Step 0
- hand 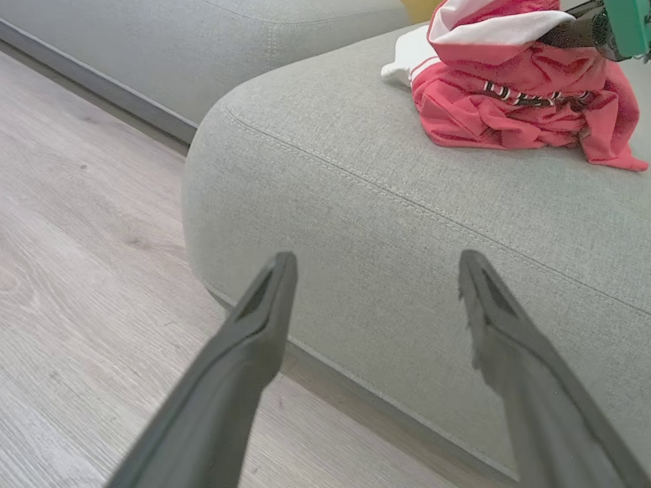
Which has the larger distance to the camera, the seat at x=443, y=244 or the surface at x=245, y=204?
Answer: surface at x=245, y=204
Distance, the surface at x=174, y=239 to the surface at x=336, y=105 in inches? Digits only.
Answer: 17.5
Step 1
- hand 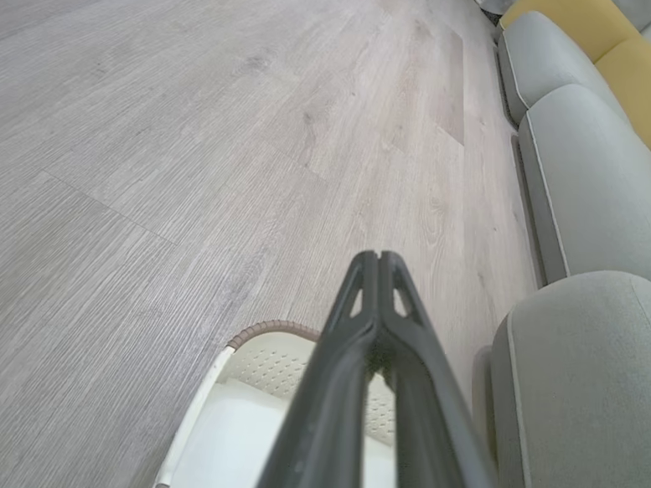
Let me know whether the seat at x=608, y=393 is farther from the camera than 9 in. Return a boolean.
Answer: true
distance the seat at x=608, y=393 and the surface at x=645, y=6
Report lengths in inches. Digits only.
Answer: 137.3
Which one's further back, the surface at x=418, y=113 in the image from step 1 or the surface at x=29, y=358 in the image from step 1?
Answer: surface at x=418, y=113 in the image from step 1
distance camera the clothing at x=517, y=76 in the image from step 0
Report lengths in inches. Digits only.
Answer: 13.0
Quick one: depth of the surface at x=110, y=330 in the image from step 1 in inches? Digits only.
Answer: 20.2
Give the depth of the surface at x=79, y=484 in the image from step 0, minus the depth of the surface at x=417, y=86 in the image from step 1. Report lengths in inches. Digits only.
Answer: -37.0
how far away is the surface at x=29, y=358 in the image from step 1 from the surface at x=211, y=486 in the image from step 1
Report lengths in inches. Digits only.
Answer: 8.8
